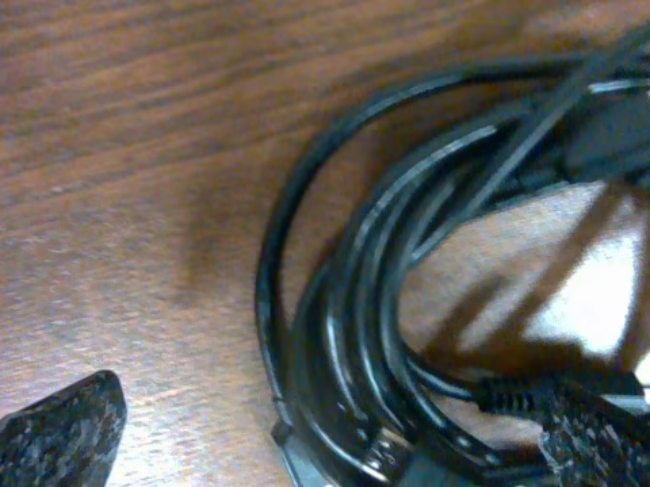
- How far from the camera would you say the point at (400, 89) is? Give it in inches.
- 4.2 inches
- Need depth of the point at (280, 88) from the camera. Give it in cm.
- 11.0 centimetres
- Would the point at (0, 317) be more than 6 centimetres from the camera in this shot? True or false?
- True
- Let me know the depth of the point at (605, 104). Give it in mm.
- 92 millimetres
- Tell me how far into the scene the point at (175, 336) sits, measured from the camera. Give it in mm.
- 122 millimetres
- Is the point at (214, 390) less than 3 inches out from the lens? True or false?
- False
